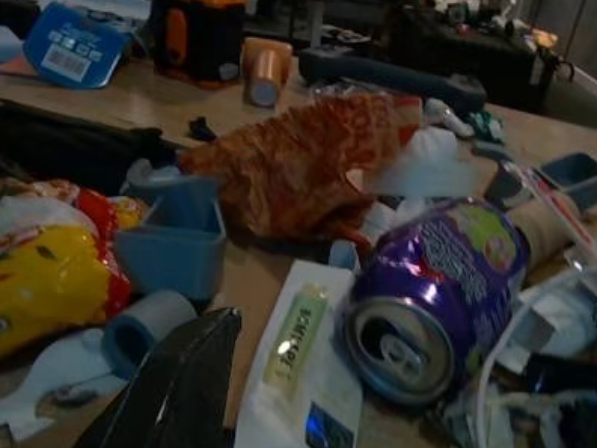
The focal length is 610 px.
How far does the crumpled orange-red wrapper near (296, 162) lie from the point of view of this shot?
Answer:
38 centimetres
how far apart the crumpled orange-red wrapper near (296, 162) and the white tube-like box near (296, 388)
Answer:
17 centimetres
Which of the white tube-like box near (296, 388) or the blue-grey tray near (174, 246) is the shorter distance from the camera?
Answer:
the white tube-like box
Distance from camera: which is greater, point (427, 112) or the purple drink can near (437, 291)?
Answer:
point (427, 112)
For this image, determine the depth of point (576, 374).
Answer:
28 centimetres
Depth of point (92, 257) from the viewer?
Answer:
27 centimetres
